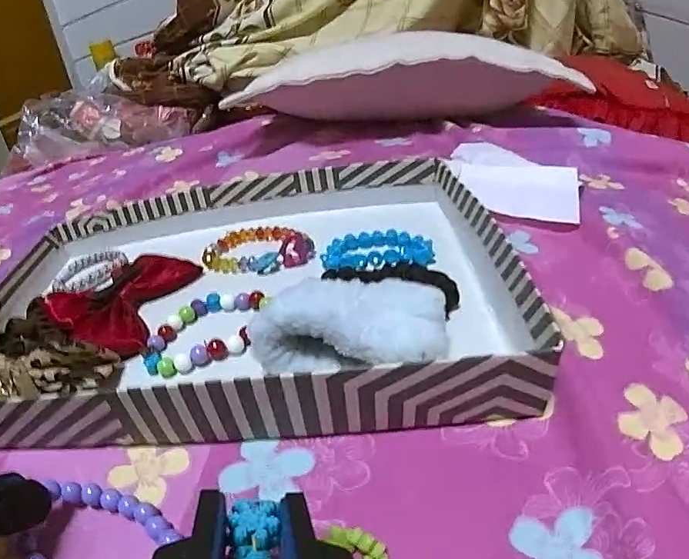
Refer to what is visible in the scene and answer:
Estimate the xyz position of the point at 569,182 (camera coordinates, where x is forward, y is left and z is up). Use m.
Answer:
(0.330, -0.174, 0.081)

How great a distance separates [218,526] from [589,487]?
0.459 feet

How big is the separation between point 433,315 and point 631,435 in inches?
4.06

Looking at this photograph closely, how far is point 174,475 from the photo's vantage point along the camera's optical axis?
0.17 m

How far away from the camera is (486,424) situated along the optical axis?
0.600ft

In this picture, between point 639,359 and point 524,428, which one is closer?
point 524,428

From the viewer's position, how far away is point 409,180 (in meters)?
0.36

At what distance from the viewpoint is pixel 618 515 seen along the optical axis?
0.14 meters

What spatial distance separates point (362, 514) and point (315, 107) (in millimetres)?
485

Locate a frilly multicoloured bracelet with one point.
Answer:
[250, 547]

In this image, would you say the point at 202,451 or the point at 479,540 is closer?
the point at 479,540

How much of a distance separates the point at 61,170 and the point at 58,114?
0.22 metres

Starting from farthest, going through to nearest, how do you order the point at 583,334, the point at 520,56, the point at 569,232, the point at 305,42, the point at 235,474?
the point at 305,42, the point at 520,56, the point at 569,232, the point at 583,334, the point at 235,474

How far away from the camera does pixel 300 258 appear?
303 millimetres

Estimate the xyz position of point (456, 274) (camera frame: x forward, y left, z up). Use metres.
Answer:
(0.279, -0.068, 0.005)

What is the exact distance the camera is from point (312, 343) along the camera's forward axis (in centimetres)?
19.7

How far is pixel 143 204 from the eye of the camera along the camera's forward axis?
359 millimetres

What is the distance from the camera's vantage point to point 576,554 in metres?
0.13
